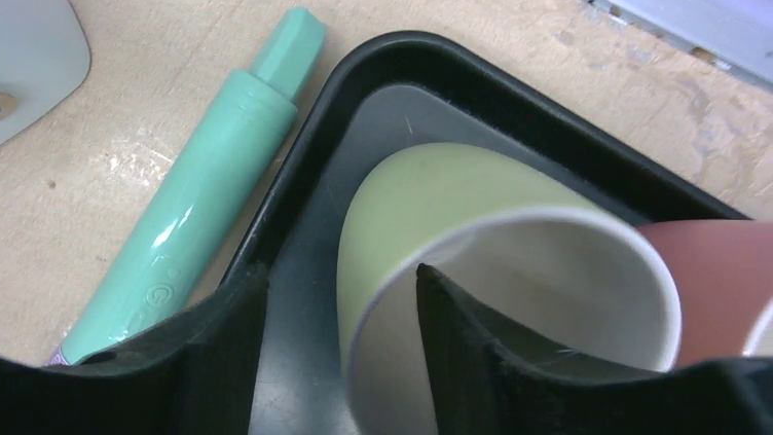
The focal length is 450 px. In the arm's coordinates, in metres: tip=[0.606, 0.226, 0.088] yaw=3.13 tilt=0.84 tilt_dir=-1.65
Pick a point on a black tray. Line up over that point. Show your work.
Black tray: at (414, 92)
Going straight down, the gripper lands at: (332, 278)
Error right in the image ≈ 0.037 m
Error up in the image ≈ 0.084 m
Image right, in the arm's axes = (cos(yaw), sin(yaw)) = (cos(3.13), sin(3.13)) = (-1.000, 0.012)
Image up, in the arm's axes = (-sin(yaw), cos(yaw)) = (-0.012, -1.000)
Move = error right × image right + error up × image up = 0.037 × (-1.000, 0.012) + 0.084 × (-0.012, -1.000) = (-0.038, -0.084) m
Target = tip + move = (0.606, 0.226) + (-0.038, -0.084) = (0.568, 0.142) m
Length of the move = √((-0.038)² + (-0.084)²) = 0.092 m
Lined up before the move (within 0.02 m)? 0.092 ≥ 0.02, so no
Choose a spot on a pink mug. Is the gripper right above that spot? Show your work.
Pink mug: at (716, 251)
Going straight down, the gripper lands at: (332, 278)
Error right in the image ≈ 0.115 m
Error up in the image ≈ 0.015 m
Image right, in the arm's axes = (cos(yaw), sin(yaw)) = (cos(3.13), sin(3.13)) = (-1.000, 0.012)
Image up, in the arm's axes = (-sin(yaw), cos(yaw)) = (-0.012, -1.000)
Move = error right × image right + error up × image up = 0.115 × (-1.000, 0.012) + 0.015 × (-0.012, -1.000) = (-0.115, -0.014) m
Target = tip + move = (0.606, 0.226) + (-0.115, -0.014) = (0.491, 0.212) m
Length of the move = √((-0.115)² + (-0.014)²) = 0.116 m
Lined up (within 0.02 m)? 0.116 ≥ 0.02, so no
